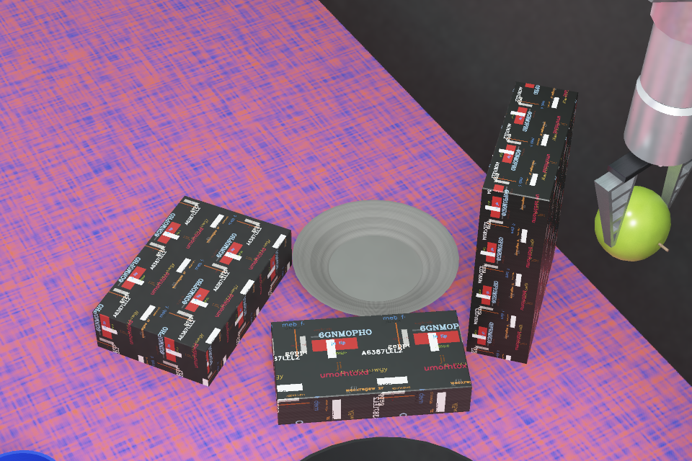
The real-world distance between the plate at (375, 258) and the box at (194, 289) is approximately 0.20 m.
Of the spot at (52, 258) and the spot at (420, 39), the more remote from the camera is the spot at (420, 39).
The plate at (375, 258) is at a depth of 1.51 m.
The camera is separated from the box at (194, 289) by 1.41 m.
